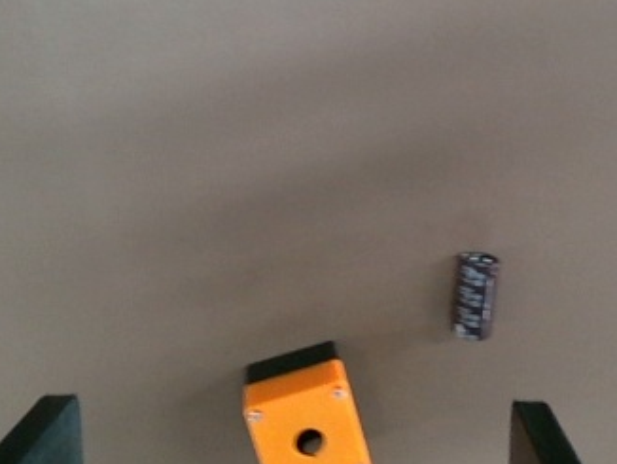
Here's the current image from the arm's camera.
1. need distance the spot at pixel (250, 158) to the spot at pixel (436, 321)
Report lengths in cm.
19.5 cm.
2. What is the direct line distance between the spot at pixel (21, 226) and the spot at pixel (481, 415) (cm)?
38.6 cm.
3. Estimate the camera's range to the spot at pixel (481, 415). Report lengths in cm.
61.1 cm.
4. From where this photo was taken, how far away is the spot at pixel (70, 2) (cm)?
48.3 cm.
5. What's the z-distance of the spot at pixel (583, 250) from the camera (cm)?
57.2 cm.
